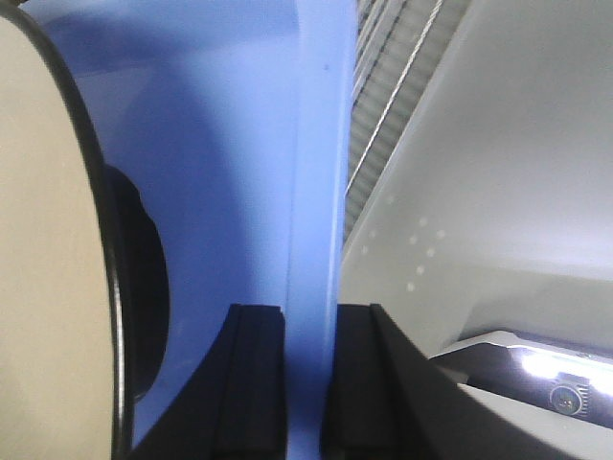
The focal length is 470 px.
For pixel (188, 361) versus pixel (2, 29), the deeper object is pixel (188, 361).
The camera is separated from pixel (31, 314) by 19.7 cm.
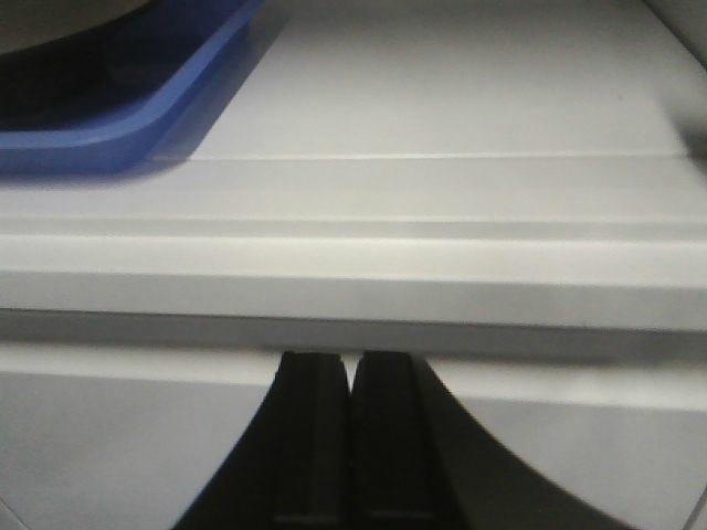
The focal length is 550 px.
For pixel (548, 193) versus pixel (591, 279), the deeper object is pixel (548, 193).
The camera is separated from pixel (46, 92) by 33.5 cm.
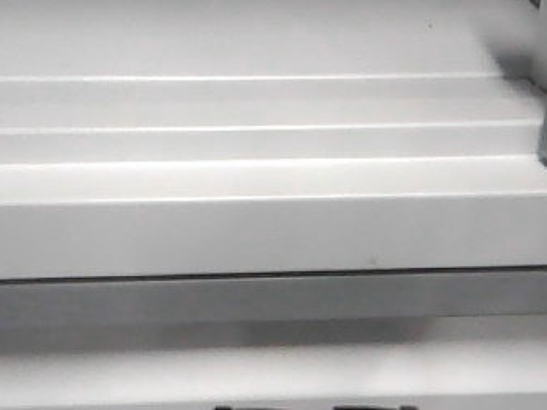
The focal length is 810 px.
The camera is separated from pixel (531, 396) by 24.5 cm.
